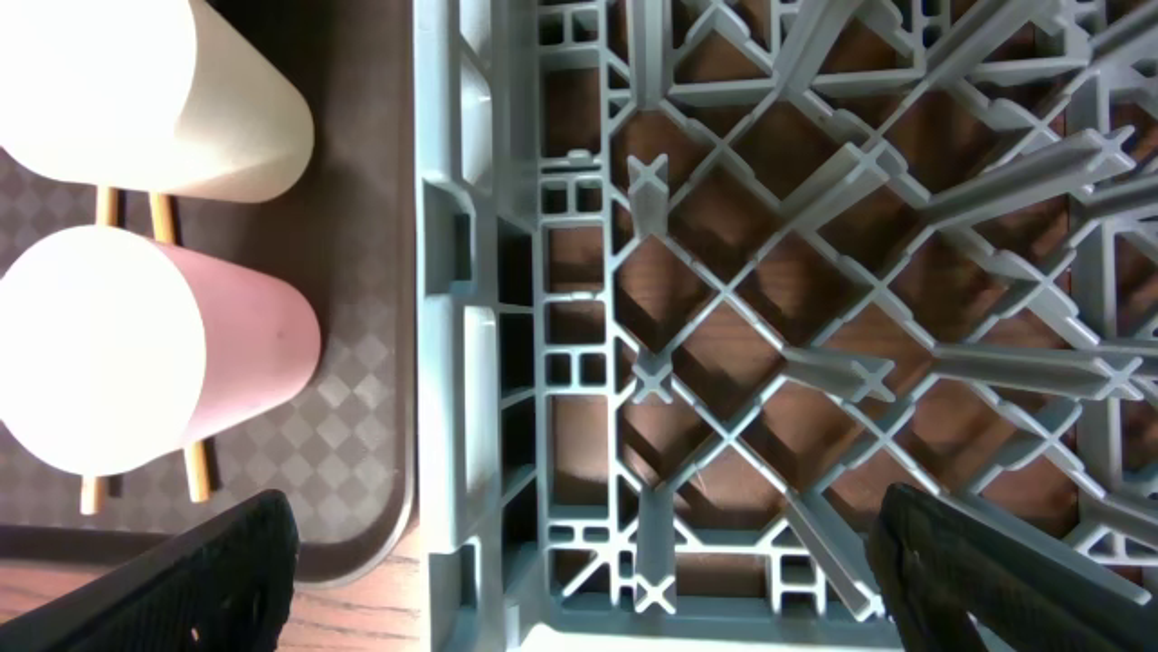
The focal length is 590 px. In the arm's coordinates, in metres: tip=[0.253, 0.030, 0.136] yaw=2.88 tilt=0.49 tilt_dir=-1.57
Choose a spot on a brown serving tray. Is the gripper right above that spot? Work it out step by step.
Brown serving tray: at (322, 450)
Going straight down, the gripper lands at: (623, 427)
Error right in the picture ≈ -0.131 m
Error up in the picture ≈ -0.014 m
Picture right, in the arm's axes = (cos(yaw), sin(yaw)) = (cos(2.88), sin(2.88)) = (-0.966, 0.259)
Picture up, in the arm's axes = (-sin(yaw), cos(yaw)) = (-0.259, -0.966)
Move = error right × picture right + error up × picture up = -0.131 × (-0.966, 0.259) + (-0.014) × (-0.259, -0.966) = (0.130, -0.020) m
New position = tip + move = (0.253, 0.030) + (0.130, -0.020) = (0.383, 0.010) m
Length of the move = √(0.130² + (-0.020)²) = 0.132 m
Lined up (within 0.02 m)? 0.132 ≥ 0.02, so no
